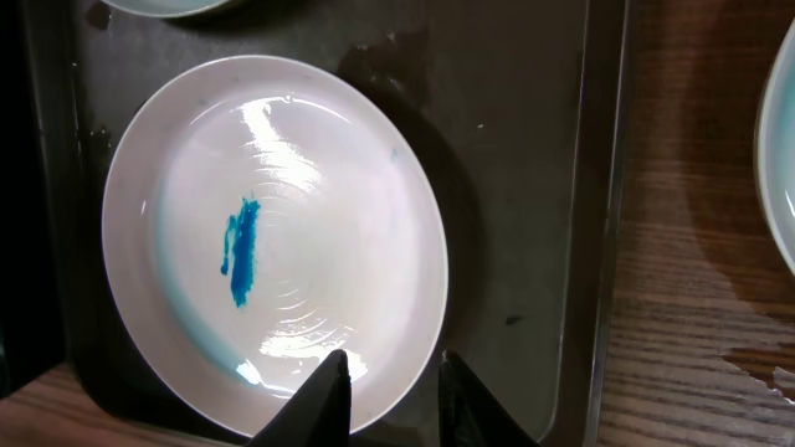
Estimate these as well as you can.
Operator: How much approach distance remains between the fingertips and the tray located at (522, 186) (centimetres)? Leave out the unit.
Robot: 8.9
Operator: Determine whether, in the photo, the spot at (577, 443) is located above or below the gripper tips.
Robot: below
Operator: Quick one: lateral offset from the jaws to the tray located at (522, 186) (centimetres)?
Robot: right by 5.3
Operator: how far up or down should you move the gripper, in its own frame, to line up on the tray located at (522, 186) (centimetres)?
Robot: up by 1.4
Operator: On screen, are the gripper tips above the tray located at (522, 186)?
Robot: no
